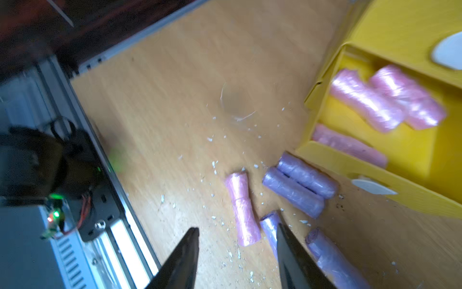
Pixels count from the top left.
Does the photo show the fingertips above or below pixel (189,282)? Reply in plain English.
The fingertips appear above pixel (189,282) in the photo.
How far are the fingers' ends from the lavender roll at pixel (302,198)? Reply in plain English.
I estimate 21 cm.
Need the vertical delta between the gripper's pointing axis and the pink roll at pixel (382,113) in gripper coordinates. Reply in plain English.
Estimate: 2 cm up.
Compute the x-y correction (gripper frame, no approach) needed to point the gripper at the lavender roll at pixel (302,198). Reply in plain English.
It's 11 cm right and 11 cm down in the gripper's frame.
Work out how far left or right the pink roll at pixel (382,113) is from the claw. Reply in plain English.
From here, 20 cm right.
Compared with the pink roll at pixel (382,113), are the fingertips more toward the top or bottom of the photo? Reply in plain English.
The fingertips are nearer the bottom of the photo than the pink roll at pixel (382,113).
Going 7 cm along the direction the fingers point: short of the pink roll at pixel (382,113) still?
yes
